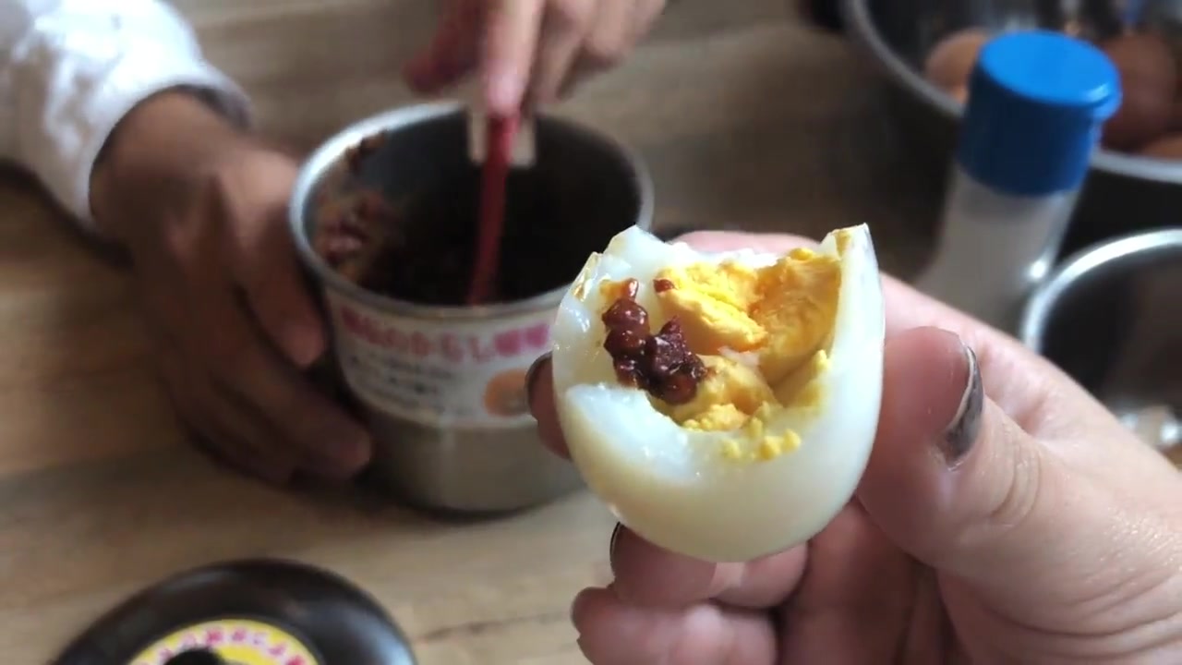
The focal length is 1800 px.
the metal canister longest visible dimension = 120 mm
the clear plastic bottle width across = 40 mm
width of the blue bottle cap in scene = 45 mm
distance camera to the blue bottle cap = 555 mm
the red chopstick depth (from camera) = 552 mm
